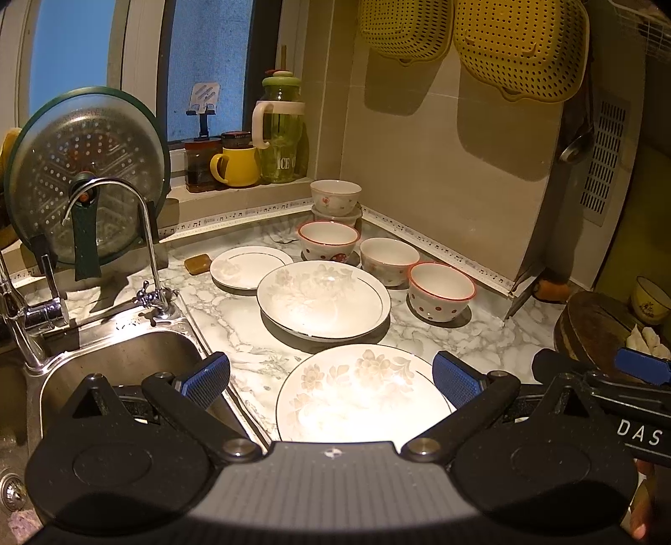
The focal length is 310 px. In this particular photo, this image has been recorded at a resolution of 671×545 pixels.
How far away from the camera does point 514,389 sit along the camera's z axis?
0.267 ft

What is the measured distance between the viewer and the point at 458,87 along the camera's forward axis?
0.45 meters

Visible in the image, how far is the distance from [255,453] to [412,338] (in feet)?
1.41

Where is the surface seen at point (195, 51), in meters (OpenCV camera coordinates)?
(-0.287, -0.477, 0.484)

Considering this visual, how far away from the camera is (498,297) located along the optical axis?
50.5 centimetres

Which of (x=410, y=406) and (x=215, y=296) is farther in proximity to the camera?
(x=215, y=296)

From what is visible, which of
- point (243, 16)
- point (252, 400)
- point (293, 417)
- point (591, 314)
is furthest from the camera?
point (243, 16)

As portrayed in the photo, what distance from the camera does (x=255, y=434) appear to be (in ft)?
1.05

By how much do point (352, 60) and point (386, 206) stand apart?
1.194ft

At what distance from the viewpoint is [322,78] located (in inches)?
23.73

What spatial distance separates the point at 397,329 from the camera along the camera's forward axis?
1.559ft

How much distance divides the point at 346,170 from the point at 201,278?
0.43 metres

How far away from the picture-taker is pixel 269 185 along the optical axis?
2.167ft

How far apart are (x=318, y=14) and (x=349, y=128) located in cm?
30.8

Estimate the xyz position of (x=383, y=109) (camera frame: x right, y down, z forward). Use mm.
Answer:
(109, -364, 599)

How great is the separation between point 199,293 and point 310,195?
1.207 feet

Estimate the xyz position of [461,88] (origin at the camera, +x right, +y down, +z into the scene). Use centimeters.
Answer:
(22.8, -33.9, 44.9)

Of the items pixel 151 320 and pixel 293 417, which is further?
pixel 151 320

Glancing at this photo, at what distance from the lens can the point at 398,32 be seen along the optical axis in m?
0.41

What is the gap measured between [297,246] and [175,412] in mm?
621

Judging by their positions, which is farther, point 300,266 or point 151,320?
point 300,266

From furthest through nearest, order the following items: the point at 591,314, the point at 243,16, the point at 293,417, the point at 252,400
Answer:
the point at 243,16 → the point at 591,314 → the point at 252,400 → the point at 293,417

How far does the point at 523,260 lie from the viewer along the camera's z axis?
471mm
